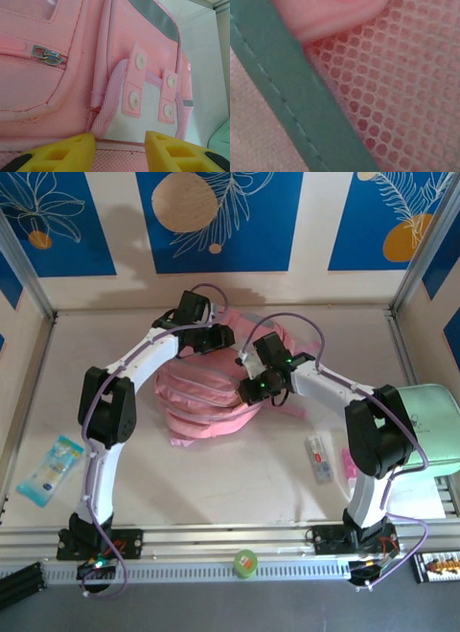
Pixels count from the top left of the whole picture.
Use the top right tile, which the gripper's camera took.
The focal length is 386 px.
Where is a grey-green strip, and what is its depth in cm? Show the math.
Position in the image: (290, 86)
Endpoints: (247, 73), (297, 41)
Size in pixels = √((297 - 247)² + (73 - 41)²) = 59 px
Real size ≈ 1.1 cm
Distance from the camera = focal length × real size / size in pixels = 386 × 1.1 / 59 = 7.2 cm
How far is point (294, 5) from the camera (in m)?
0.066
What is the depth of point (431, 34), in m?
0.064
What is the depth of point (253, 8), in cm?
6.6
